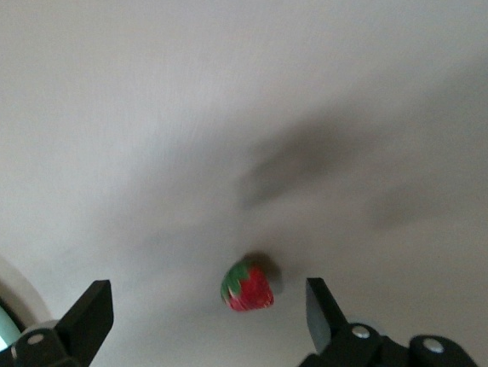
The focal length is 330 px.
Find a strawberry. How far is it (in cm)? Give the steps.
Location: (244, 285)
Opposite edges: (241, 260), (249, 309)
Size in the image = √((249 - 241)² + (309 - 260)²) = 50 px
Real size ≈ 3.3 cm
Distance = focal length × real size / size in the image = 330 × 3.3 / 50 = 21.8 cm
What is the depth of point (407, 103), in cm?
16.2
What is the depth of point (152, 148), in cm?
22.0
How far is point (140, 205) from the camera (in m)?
0.241
